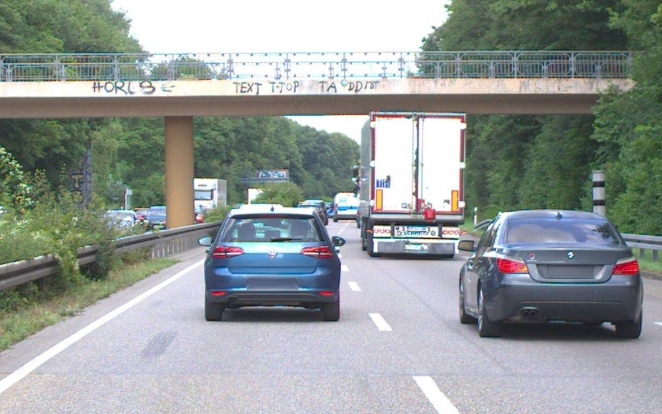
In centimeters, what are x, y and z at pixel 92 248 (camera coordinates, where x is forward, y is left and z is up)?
(3358, 360, -62)

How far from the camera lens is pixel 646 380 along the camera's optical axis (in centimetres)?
1969

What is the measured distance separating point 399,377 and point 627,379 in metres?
2.05

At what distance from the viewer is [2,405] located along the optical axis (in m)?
16.6

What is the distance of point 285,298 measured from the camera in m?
26.9

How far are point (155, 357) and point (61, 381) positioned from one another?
293cm

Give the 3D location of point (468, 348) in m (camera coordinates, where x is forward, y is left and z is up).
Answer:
(23.72, -1.46, -1.49)

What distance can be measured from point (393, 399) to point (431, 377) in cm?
225

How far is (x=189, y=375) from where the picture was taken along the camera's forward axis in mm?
19591

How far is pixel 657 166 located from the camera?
230ft

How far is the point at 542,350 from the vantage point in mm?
23460

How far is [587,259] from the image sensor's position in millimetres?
23638

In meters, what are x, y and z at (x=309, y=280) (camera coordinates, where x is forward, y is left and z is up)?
(26.86, 0.26, -0.88)

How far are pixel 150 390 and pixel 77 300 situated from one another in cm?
1410

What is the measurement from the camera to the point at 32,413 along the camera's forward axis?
16.1 m

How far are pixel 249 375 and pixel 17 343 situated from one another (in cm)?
403

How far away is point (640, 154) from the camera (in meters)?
77.5

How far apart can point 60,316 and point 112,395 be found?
1065 cm
